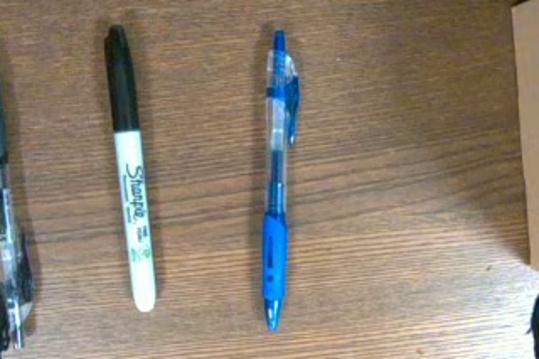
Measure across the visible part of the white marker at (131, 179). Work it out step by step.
Physical span ≈ 13.7 cm
Edge pixels: (115, 26), (146, 310)
Apparent span = √((146 − 115)² + (310 − 26)²) = 286 px
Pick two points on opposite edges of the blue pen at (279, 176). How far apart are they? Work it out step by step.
Physical span ≈ 13.9 cm
Edge pixels: (275, 329), (284, 43)
Apparent span = √((284 − 275)² + (329 − 43)²) = 286 px
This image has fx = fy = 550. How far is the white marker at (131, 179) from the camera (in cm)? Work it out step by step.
Depth = focal length × physical span / apparent span = 550 × 13.7 / 286 = 26.3 cm
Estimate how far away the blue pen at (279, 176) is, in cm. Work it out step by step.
Depth = focal length × physical span / apparent span = 550 × 13.9 / 286 = 26.7 cm
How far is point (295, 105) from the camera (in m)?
0.27
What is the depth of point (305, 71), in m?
0.27
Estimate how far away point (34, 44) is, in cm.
26.7
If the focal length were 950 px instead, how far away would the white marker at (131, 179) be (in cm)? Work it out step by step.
Depth = focal length × physical span / apparent span = 950 × 13.7 / 286 = 45.5 cm
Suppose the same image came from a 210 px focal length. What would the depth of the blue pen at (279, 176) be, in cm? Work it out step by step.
Depth = focal length × physical span / apparent span = 210 × 13.9 / 286 = 10.2 cm
